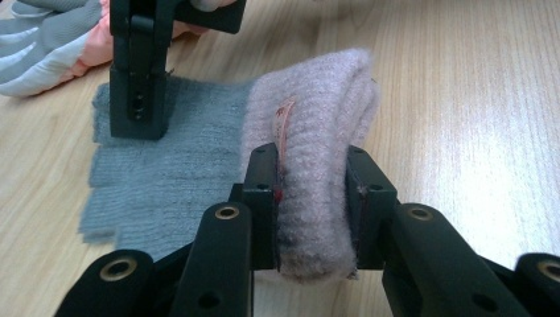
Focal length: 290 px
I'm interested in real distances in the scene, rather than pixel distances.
distance between the spot at 317,35 and the spot at 373,132 - 82mm
closer to camera (the spot at 351,40 vs the spot at 495,99) - the spot at 495,99
excess range of the spot at 373,132 relative to the spot at 365,204 - 66mm
camera range gap the spot at 317,35 over the spot at 136,105 - 41mm
the spot at 175,234 z distance from camera - 127mm
